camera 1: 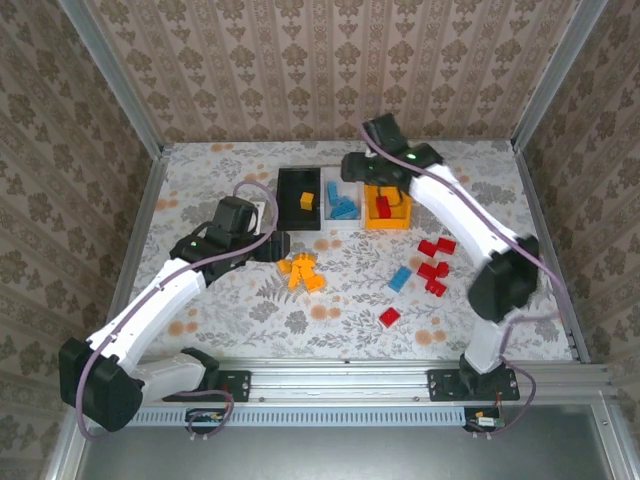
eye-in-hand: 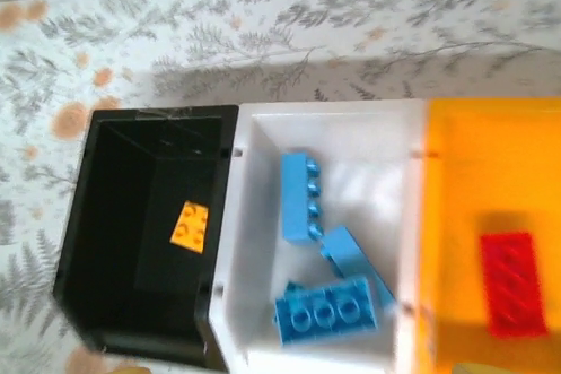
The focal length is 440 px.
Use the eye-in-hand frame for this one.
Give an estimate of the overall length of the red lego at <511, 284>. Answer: 6.4 cm
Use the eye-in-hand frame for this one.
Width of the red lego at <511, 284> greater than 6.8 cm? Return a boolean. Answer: false
